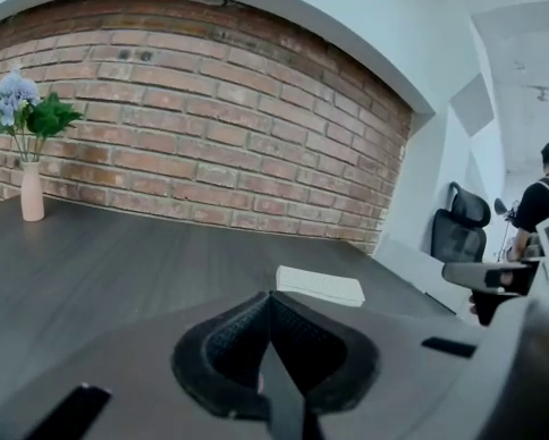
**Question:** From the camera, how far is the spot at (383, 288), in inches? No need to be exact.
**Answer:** ~15 in.

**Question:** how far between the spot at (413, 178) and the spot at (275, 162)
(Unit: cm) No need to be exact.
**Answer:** ~64 cm.

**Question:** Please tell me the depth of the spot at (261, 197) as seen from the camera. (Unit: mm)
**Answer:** ~515 mm.

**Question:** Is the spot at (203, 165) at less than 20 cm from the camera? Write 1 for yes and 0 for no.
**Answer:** 0

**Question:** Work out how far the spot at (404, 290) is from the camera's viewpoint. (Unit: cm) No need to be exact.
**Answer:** ~38 cm.

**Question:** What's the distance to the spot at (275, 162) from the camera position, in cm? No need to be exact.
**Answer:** ~49 cm.

